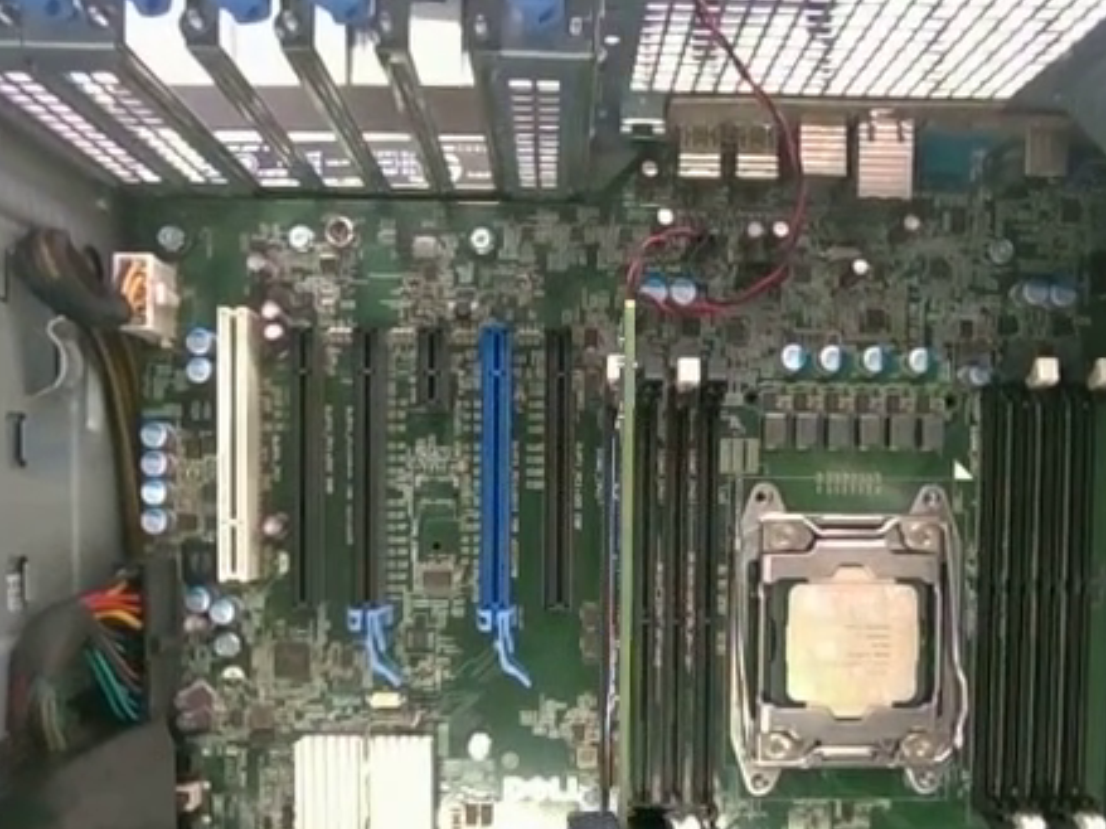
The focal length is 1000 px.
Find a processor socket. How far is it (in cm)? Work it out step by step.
Position in the image: (845, 608)
Opposite edges: (849, 515), (849, 767)
Size in pixels = 767 - 515 = 252 px
Physical size: about 8.3 cm
Distance = focal length * physical size / size in pixels = 1000 * 8.3 / 252 = 32.9 cm
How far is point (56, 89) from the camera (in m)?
0.234
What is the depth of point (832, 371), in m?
0.322
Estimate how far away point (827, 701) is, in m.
0.324
